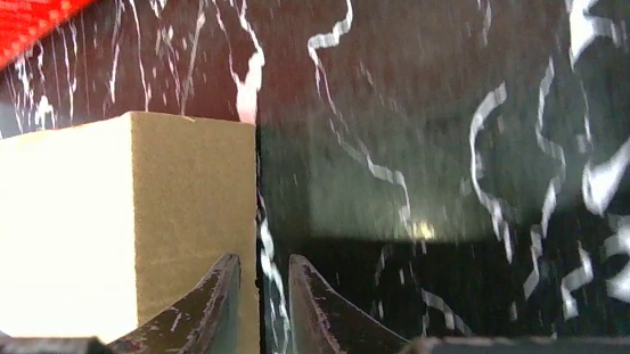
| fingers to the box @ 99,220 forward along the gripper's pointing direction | 0.009 m. |
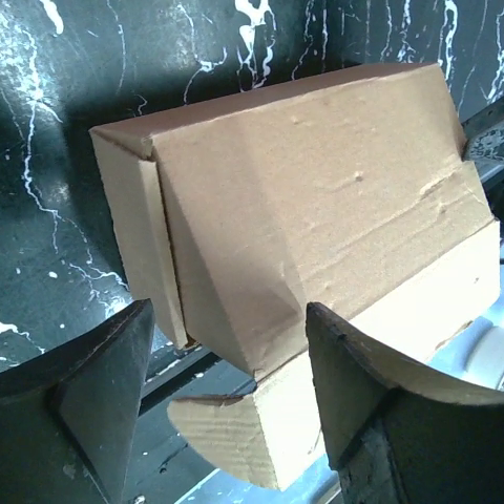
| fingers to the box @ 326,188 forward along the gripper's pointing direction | 0.049 m. |
